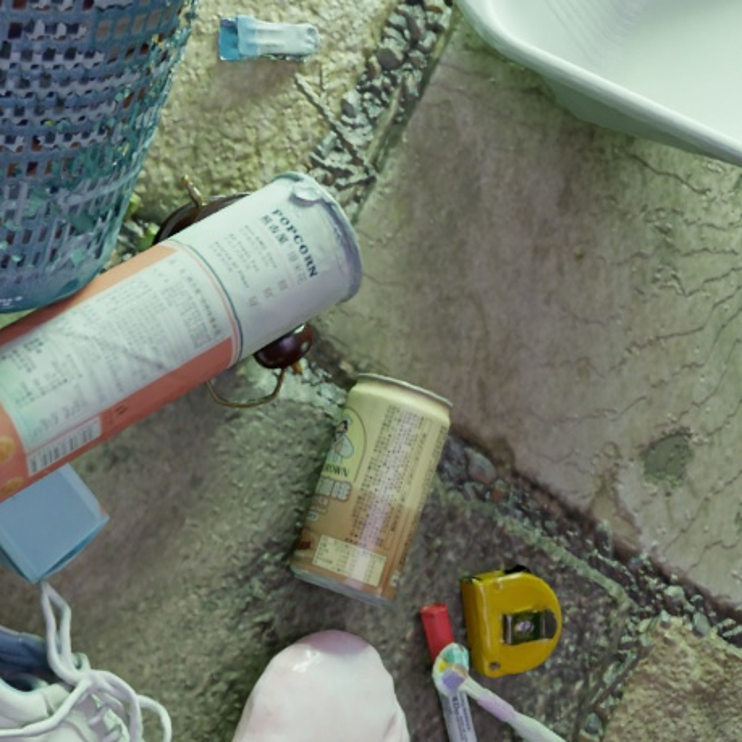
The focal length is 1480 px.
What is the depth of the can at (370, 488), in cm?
80.4
